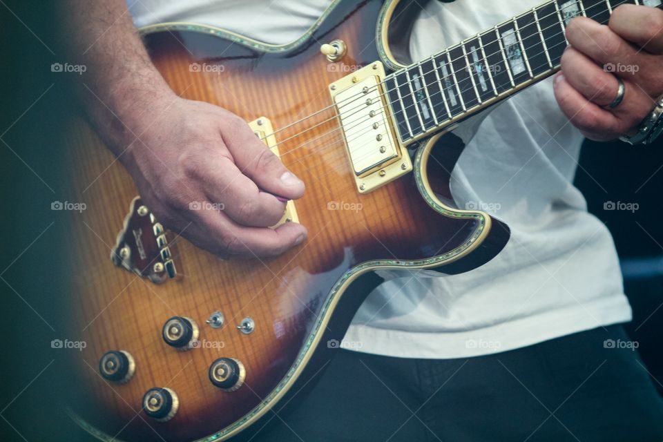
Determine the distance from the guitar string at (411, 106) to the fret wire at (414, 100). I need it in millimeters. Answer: 5
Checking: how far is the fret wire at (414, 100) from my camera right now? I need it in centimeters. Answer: 65.5
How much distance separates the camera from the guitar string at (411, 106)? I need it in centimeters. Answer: 65.6
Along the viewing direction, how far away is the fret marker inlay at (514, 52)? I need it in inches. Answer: 24.3
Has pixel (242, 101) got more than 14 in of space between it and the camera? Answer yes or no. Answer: yes
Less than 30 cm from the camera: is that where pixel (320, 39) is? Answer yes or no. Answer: no
